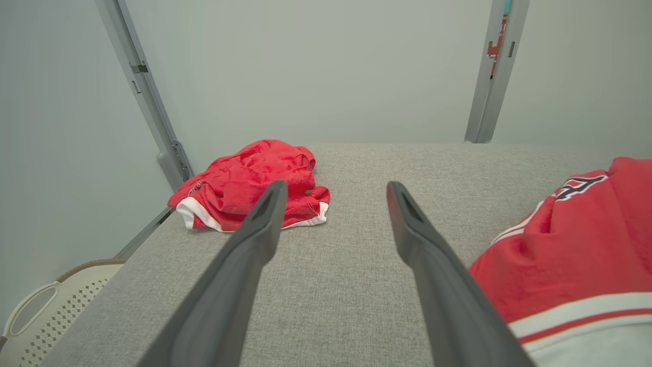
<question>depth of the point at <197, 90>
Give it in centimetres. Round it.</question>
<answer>77</answer>
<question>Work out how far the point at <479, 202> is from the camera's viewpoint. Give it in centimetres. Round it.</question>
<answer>28</answer>
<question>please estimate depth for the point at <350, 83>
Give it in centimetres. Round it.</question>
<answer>68</answer>
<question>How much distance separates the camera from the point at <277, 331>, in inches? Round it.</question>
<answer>7</answer>
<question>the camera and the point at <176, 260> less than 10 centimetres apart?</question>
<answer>Nope.</answer>
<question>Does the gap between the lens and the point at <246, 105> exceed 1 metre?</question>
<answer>Nope.</answer>
